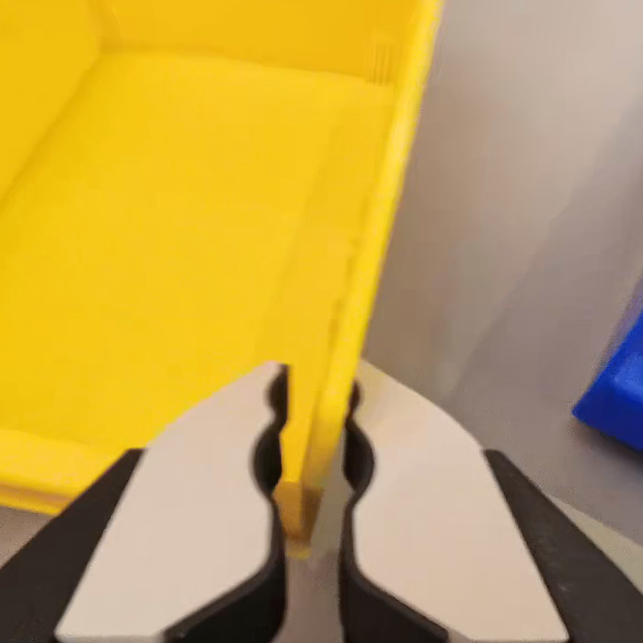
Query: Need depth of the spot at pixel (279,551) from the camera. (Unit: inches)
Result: Roughly 2.7 inches
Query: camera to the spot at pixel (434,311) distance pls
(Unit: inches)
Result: Roughly 8.9 inches
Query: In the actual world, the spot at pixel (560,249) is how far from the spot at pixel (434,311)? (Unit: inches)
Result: Roughly 2.9 inches
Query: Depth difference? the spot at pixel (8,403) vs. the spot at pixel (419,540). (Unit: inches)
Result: Roughly 4.8 inches
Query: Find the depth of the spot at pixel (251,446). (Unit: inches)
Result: Roughly 3.6 inches
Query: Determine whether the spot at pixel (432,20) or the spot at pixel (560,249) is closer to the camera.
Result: The spot at pixel (432,20)
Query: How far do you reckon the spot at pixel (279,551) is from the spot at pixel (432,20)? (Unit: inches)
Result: Roughly 6.2 inches
